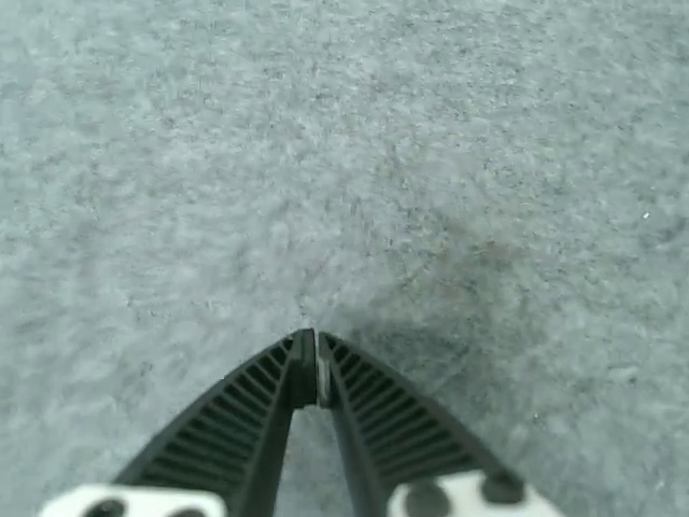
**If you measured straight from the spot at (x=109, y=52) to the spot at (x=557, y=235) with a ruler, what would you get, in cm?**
Approximately 23.0 centimetres.

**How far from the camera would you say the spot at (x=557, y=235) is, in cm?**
Approximately 20.1 centimetres.

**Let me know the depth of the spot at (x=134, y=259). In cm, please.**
Approximately 19.3 centimetres.

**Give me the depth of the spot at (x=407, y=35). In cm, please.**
Approximately 25.3 centimetres.

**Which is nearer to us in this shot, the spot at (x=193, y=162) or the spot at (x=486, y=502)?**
The spot at (x=486, y=502).

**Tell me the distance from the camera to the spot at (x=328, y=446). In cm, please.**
Approximately 16.3 centimetres.

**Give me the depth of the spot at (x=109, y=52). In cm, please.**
Approximately 24.4 centimetres.

